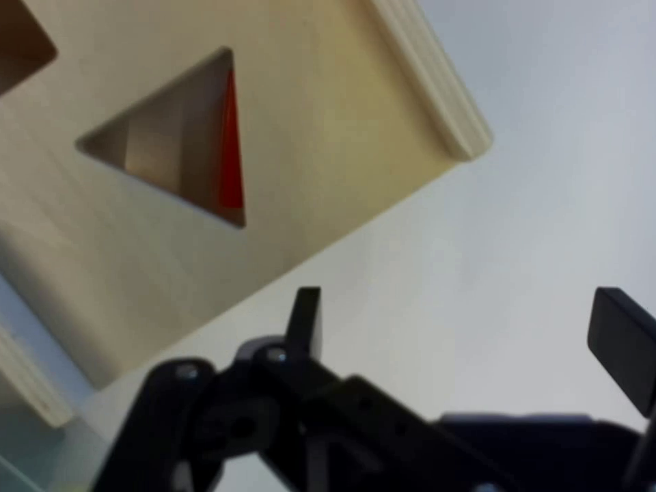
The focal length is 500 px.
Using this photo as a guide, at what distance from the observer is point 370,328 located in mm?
277

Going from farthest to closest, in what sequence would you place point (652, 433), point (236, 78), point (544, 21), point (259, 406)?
point (544, 21)
point (236, 78)
point (259, 406)
point (652, 433)

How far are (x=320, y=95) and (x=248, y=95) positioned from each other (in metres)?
0.019

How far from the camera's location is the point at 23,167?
0.137 meters

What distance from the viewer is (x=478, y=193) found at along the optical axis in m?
0.264

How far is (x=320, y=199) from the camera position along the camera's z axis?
0.140m

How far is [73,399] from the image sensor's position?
0.140 meters

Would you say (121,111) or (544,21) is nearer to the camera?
(121,111)

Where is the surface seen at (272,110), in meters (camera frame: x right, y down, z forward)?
(-0.015, -0.036, 0.136)

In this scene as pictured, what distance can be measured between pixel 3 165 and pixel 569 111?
248 millimetres

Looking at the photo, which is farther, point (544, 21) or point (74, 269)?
point (544, 21)

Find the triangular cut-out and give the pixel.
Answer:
[193, 158]

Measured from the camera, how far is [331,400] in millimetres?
91

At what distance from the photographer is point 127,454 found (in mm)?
87

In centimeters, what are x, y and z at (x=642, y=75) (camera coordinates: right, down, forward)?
(16.5, -9.0, 25.4)

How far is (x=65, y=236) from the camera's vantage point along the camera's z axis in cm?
14.0

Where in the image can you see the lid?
[288, 137]

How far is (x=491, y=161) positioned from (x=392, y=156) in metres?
0.143

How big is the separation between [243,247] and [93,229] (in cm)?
4.0
